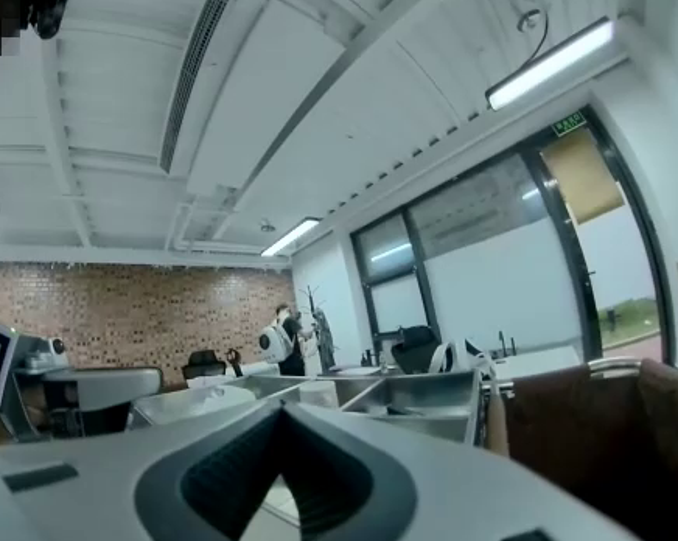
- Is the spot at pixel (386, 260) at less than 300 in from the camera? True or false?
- True
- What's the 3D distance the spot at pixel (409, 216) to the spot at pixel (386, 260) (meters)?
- That's roughly 0.710 m.
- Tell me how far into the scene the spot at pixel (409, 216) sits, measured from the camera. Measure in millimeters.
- Roughly 3332 mm.
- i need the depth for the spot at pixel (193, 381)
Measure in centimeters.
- That's 90.6 cm.
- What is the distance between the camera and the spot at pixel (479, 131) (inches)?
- Roughly 90.3 in.
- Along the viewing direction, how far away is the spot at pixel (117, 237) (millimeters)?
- Roughly 2589 mm.
